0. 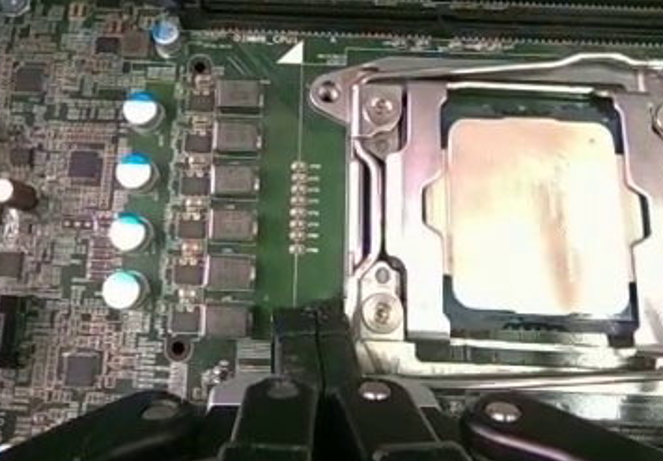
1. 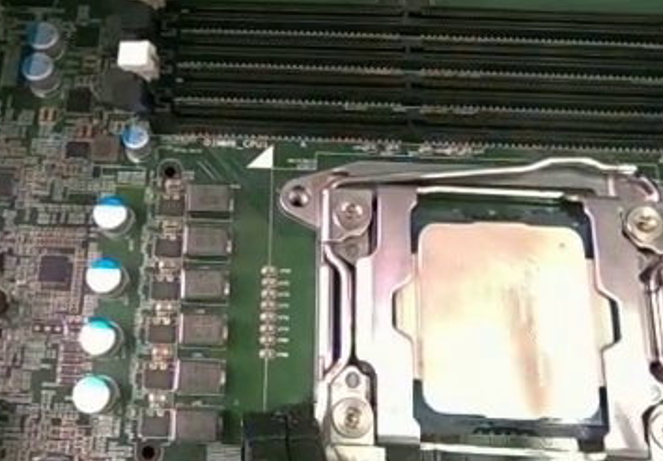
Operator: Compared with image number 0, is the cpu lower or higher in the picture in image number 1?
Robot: Lower
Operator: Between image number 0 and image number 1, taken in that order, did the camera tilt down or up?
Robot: Up
